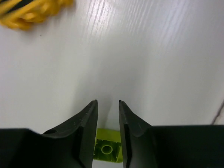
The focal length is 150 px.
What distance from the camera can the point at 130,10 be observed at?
0.479 feet

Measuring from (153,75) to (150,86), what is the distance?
0.50 inches

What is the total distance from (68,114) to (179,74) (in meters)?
0.139

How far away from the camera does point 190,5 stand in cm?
14.5

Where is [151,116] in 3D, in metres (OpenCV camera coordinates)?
(0.049, 0.041, 0.181)

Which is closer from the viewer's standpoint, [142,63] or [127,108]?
[127,108]

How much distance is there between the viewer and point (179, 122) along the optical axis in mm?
184

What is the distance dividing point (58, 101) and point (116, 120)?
0.241 ft

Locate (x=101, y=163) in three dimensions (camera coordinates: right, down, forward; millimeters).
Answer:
(-15, 111, 201)

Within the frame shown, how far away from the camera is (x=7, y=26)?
0.125 metres

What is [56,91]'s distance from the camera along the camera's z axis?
0.169 m

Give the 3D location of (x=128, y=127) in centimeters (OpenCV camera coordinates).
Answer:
(0.9, 2.4, 8.0)

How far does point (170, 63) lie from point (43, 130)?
0.566 feet

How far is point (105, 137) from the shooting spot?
0.553 feet

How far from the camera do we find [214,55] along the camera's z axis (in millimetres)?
160

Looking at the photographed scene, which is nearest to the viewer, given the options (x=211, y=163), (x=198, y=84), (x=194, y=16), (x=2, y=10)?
(x=211, y=163)

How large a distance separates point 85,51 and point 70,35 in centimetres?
2.2

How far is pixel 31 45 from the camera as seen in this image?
0.505ft

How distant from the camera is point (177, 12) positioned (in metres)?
0.147

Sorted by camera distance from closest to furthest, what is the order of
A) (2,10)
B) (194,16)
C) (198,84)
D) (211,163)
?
(211,163), (2,10), (194,16), (198,84)

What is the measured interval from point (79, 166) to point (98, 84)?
101mm

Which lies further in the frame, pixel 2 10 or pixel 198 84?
pixel 198 84

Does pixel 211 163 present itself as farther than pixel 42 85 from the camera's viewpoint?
No
